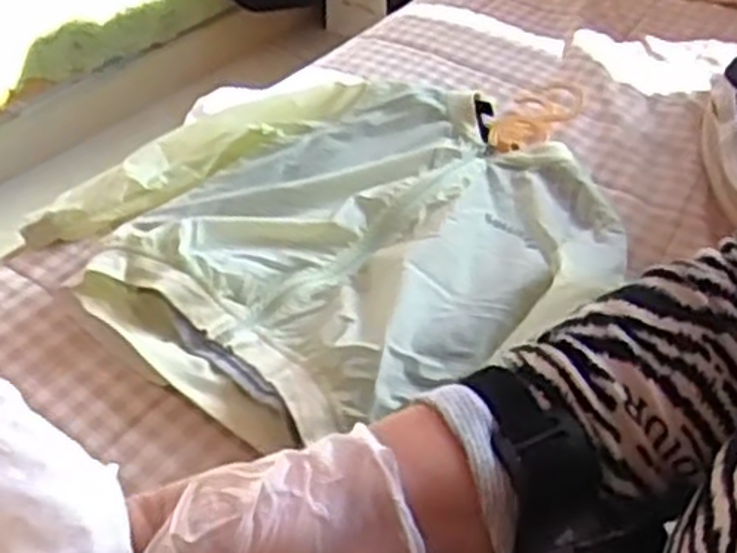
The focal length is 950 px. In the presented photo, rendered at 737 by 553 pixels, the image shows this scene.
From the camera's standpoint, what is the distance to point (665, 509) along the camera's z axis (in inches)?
15.46

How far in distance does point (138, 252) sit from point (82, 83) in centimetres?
113.3

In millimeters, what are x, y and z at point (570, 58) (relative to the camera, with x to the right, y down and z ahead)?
(221, -239, 1029)

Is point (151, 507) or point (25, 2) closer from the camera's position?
point (151, 507)

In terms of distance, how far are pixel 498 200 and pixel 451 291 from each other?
13.5 cm

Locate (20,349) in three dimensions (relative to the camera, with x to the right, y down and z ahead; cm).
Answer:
(-27.1, 5.7, 75.3)

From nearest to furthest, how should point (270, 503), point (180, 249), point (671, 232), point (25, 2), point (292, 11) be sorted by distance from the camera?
point (270, 503) → point (180, 249) → point (671, 232) → point (25, 2) → point (292, 11)

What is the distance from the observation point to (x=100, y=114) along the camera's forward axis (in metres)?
1.816

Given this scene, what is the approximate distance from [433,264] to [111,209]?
0.287 metres

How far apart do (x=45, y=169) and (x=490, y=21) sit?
3.212ft

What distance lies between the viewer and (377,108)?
899 mm

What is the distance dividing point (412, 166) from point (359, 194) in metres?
0.069

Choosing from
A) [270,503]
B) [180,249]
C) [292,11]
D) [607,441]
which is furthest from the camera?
[292,11]

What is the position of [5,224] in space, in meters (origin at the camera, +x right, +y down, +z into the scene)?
(-0.622, -0.089, 1.656)

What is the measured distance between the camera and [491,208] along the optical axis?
0.816m

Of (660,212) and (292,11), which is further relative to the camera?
(292,11)

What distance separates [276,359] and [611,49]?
57.7 centimetres

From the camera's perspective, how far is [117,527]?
1.041 ft

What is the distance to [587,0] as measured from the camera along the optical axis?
113.4cm

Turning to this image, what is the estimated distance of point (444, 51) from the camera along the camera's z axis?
1065 mm

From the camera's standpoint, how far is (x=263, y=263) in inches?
30.29

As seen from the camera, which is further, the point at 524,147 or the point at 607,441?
the point at 524,147

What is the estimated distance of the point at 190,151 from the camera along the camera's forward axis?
86.2 cm
